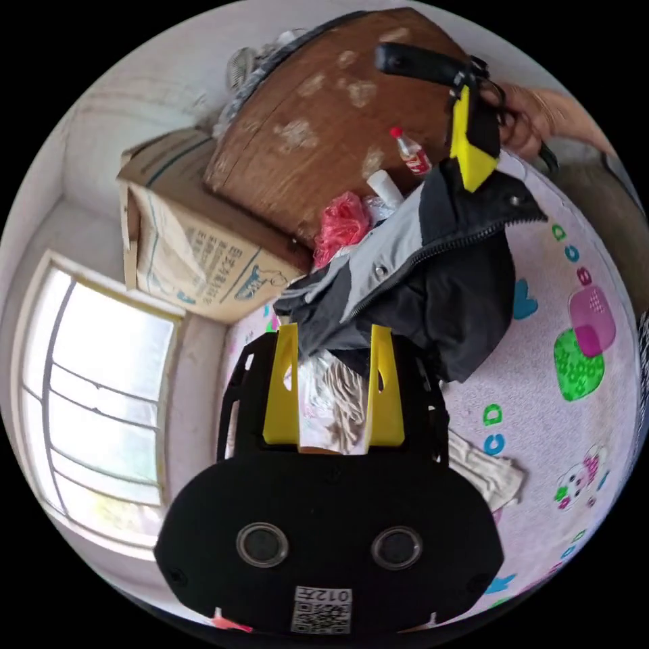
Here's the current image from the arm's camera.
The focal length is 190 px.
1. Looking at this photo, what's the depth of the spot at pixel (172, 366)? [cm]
Close to 127.2 cm.
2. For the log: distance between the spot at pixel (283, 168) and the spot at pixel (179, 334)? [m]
Around 1.540 m.
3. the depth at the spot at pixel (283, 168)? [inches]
That's 19.9 in.
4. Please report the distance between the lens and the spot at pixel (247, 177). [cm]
Its depth is about 52.4 cm.
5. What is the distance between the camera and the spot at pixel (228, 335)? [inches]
Somewhere near 63.4 in.
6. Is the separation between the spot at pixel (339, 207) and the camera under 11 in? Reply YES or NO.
NO
